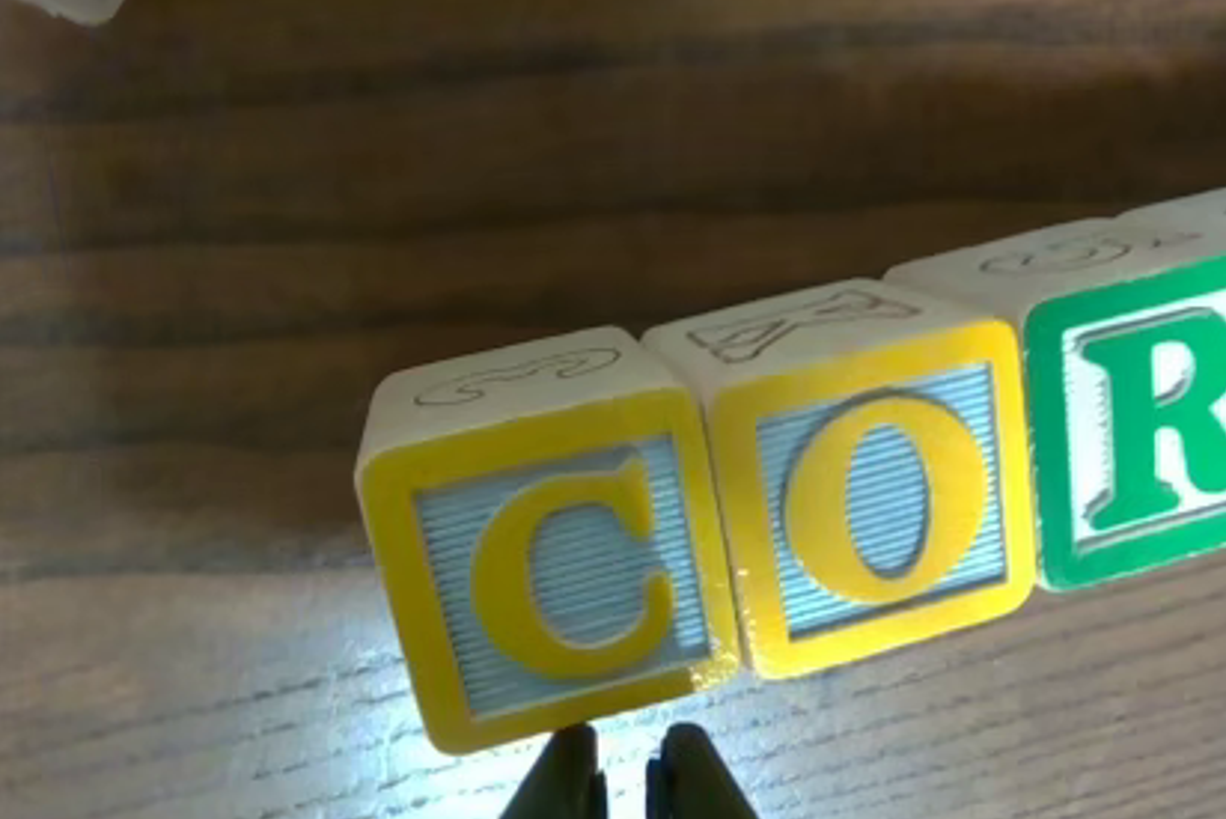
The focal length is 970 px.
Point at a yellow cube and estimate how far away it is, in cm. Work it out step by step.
Pixel: (855, 376)
Edge pixels: (720, 504), (1022, 414)
Apparent size = √((1022 - 720)² + (504 - 414)²) = 315 px
Real size ≈ 2.9 cm
Distance from the camera = focal length × real size / apparent size = 970 × 2.9 / 315 = 8.9 cm
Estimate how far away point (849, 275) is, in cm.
11.4
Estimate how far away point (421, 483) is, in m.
0.080
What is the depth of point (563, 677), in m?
0.087
